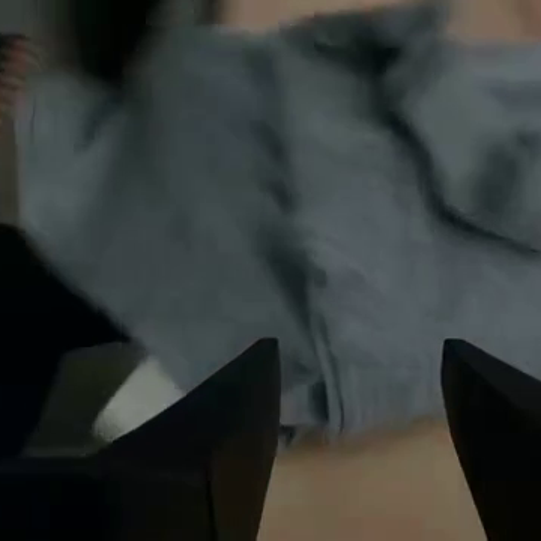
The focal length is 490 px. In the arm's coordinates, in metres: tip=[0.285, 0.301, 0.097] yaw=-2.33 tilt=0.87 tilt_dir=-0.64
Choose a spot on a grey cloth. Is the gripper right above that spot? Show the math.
Grey cloth: pixel (362, 188)
Spot straight below the gripper: (377, 438)
Gap right in the picture ≈ 0.000 m
Gap up in the picture ≈ 0.116 m
Picture right, in the arm's axes = (cos(yaw), sin(yaw)) = (cos(-2.33), sin(-2.33)) = (-0.688, -0.725)
Picture up, in the arm's axes = (-sin(yaw), cos(yaw)) = (0.725, -0.688)
Move = gap right × picture right + gap up × picture up = 0.000 × (-0.688, -0.725) + 0.116 × (0.725, -0.688) = (0.084, -0.080) m
Goal = tip + move = (0.285, 0.301) + (0.084, -0.080) = (0.369, 0.221) m
Length of the move = √(0.084² + (-0.080)²) = 0.116 m
Lined up (within 0.02 m)? 0.116 ≥ 0.02, so no
